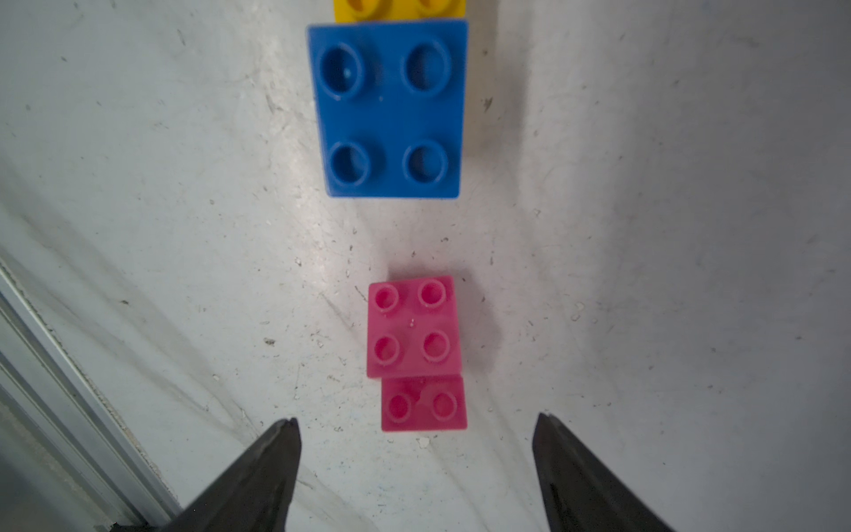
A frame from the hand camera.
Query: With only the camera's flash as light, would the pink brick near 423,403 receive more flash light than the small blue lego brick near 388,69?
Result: no
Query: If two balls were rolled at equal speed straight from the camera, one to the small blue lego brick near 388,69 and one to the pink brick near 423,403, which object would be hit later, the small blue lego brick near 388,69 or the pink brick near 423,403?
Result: the pink brick
